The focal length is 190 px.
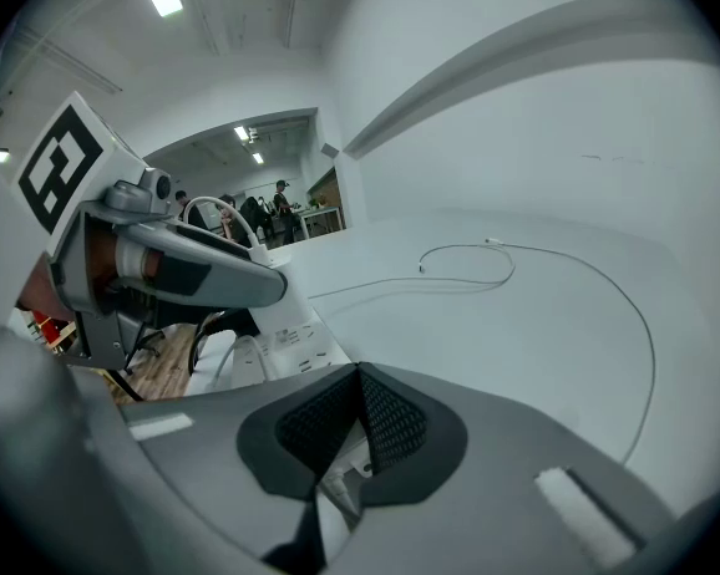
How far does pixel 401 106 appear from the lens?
971 millimetres

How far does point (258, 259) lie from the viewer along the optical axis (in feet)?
0.44

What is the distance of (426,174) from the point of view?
1151mm

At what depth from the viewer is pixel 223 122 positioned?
4.822 feet

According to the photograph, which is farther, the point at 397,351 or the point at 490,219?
the point at 490,219

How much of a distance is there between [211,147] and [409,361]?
19.565 feet

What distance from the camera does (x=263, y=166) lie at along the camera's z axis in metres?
4.19

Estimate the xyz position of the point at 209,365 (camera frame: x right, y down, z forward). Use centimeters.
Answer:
(-18.1, 9.7, 18.5)

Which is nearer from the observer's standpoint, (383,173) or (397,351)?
(397,351)

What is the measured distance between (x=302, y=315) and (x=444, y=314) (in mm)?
154

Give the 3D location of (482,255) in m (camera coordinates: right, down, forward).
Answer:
(0.233, -0.057, 0.312)

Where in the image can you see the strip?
(334, 495)

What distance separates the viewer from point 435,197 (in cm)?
116.4

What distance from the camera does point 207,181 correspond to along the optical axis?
383.0 cm

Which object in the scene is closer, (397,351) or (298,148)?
(397,351)

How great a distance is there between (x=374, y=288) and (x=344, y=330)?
0.10 m

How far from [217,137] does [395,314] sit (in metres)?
5.52

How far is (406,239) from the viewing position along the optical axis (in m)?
0.50
